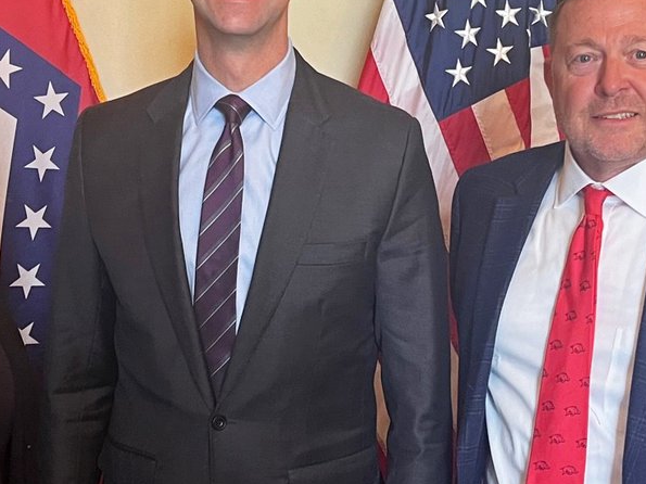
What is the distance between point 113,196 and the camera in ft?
5.46

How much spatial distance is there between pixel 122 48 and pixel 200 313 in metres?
1.13

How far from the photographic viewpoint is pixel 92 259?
1678mm

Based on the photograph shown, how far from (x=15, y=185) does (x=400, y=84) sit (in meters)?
0.91

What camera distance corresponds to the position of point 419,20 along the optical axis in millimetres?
2337

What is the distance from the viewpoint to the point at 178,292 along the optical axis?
5.18 feet

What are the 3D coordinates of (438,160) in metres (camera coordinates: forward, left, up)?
(2.34, -0.26, 0.19)

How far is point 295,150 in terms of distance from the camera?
1.61m

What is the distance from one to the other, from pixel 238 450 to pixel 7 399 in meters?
0.38

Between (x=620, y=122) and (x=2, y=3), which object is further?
(x=2, y=3)

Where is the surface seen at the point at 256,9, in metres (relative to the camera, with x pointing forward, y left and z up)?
(1.60, 0.11, 0.37)

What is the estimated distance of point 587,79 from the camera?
1596mm

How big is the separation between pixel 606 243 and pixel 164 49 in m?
1.34

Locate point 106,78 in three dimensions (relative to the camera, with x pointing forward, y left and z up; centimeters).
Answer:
(252, 54, 41)

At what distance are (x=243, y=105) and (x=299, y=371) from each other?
442 mm

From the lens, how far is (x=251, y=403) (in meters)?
1.55

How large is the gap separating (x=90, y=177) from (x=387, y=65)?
0.89 m

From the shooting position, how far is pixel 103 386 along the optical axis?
1.75 metres

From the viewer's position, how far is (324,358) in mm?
1586

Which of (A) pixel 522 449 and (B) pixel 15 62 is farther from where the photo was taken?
(B) pixel 15 62

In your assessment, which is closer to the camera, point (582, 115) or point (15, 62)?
point (582, 115)
